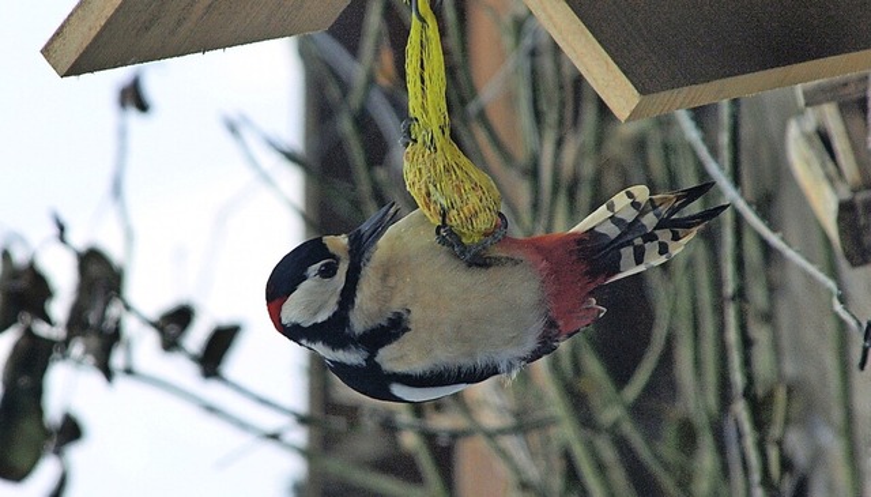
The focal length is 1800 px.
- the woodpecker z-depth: 31.5 inches
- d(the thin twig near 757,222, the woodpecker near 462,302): 7.2 inches
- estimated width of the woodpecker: 3.2 inches
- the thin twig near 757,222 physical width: 0.2 inches
